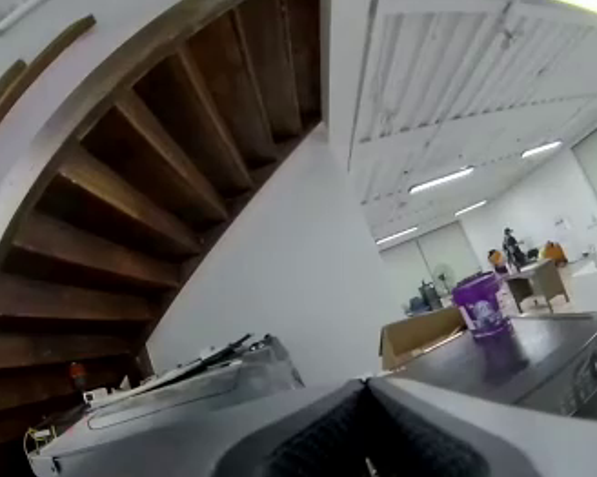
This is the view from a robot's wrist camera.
which is deeper the purple tub seen at 477,301 or the wooden staircase seen at 150,184
Answer:
the wooden staircase
Which is farther from the spot the photo was taken from, the grey-lidded machine seen at 159,392 or the spot at pixel 239,253?
Answer:
the spot at pixel 239,253
Can you tell me whether the black washing machine seen at 548,348 or the spot at pixel 172,295 is closer to the camera?
Answer:
the black washing machine seen at 548,348
Check if the spot at pixel 423,277 is closer to camera than the spot at pixel 368,310. Write 1 for yes and 0 for no.
Answer:
0
Can you tell how far the spot at pixel 328,28 is from the camera? Measure in m. A rough figure will do.
Answer:
about 1.2 meters
